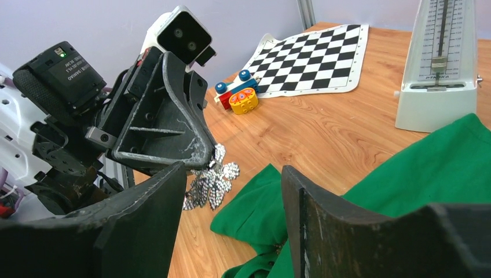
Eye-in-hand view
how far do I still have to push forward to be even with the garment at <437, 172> 77mm forward.
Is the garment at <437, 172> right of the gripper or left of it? Right, judging by the image.
